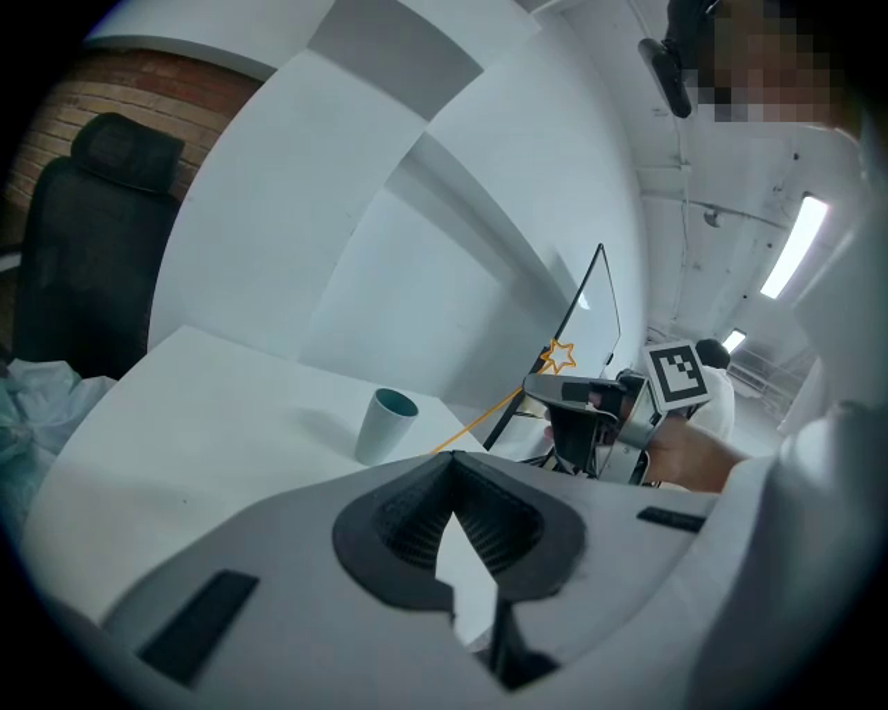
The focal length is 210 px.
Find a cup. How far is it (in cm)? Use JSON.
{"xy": [390, 415], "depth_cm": 29.1}
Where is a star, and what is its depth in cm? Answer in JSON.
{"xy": [552, 355], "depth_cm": 25.3}
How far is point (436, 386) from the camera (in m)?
1.015
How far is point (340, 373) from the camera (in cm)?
73.4
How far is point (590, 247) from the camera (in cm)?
103.4
